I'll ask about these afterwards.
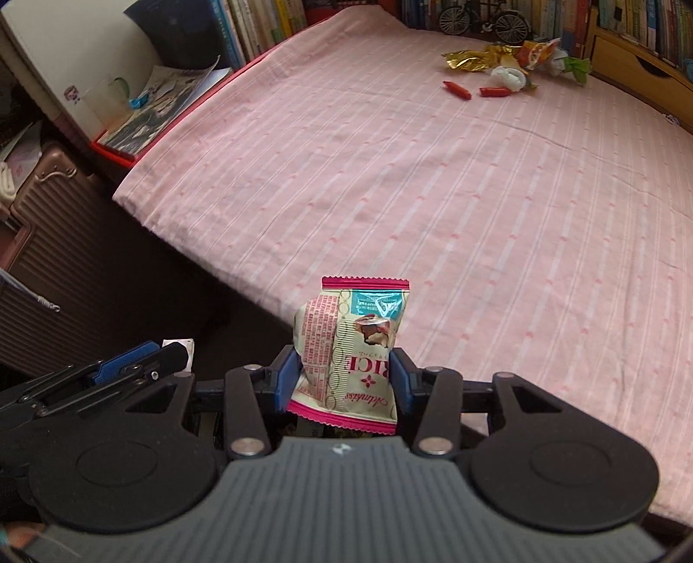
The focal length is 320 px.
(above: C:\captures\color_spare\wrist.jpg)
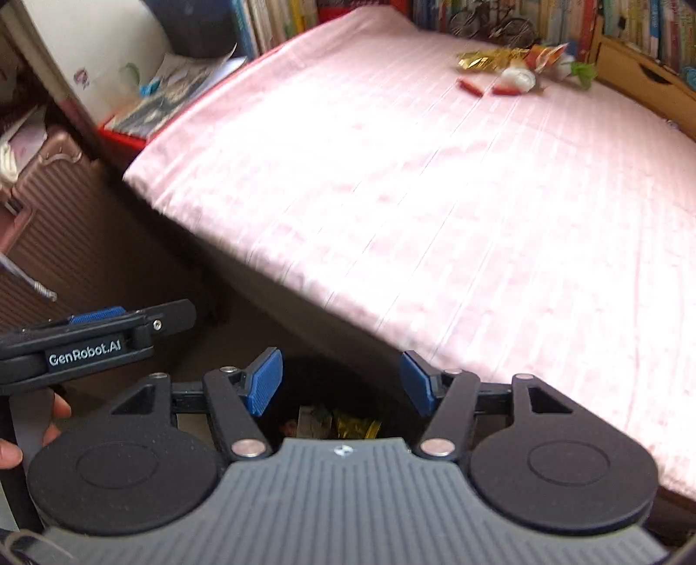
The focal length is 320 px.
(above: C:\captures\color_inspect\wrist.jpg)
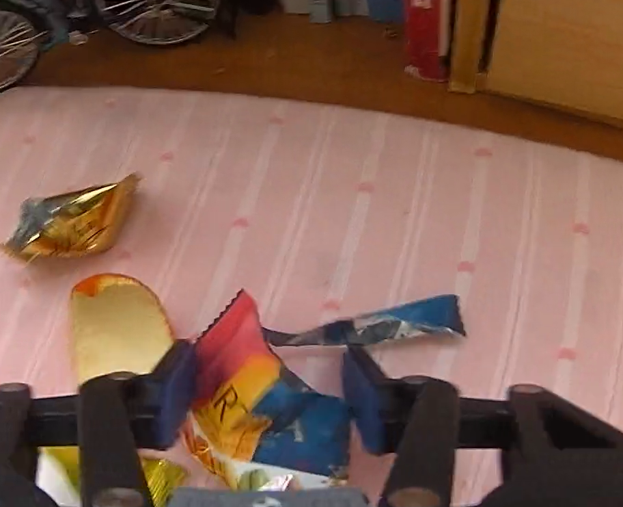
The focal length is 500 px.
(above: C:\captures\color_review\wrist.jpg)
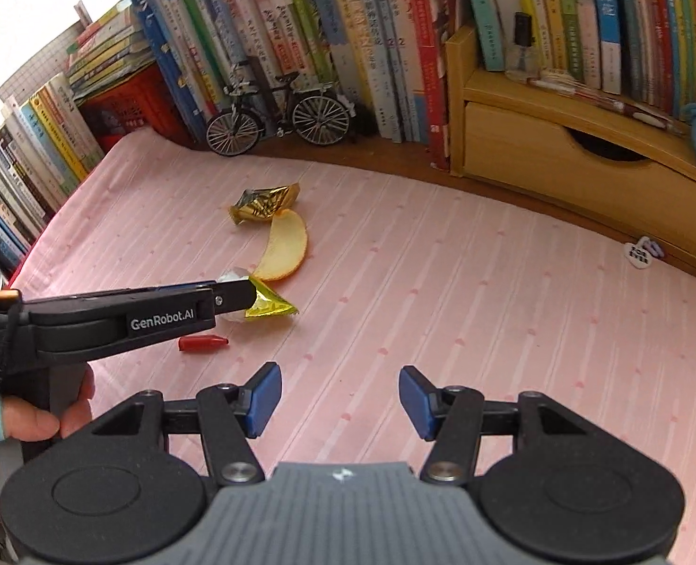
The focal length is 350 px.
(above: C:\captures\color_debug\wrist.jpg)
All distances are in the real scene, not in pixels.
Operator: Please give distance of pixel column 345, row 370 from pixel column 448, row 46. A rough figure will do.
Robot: 242 mm
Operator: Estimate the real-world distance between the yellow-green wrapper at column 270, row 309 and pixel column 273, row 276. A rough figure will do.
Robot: 33 mm
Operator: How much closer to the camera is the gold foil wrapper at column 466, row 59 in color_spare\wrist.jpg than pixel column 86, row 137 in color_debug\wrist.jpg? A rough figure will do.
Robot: 86 mm
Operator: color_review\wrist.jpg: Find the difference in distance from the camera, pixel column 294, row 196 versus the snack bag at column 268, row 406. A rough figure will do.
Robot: 62 mm
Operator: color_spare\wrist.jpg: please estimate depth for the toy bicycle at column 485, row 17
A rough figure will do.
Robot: 407 mm
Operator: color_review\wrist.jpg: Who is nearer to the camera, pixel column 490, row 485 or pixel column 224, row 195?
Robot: pixel column 490, row 485
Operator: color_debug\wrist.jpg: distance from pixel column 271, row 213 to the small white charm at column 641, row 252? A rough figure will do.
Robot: 323 mm
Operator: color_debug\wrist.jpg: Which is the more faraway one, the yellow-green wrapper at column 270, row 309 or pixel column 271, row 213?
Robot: pixel column 271, row 213
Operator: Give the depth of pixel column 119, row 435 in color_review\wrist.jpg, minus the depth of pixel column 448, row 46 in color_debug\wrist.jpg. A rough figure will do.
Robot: -135 mm
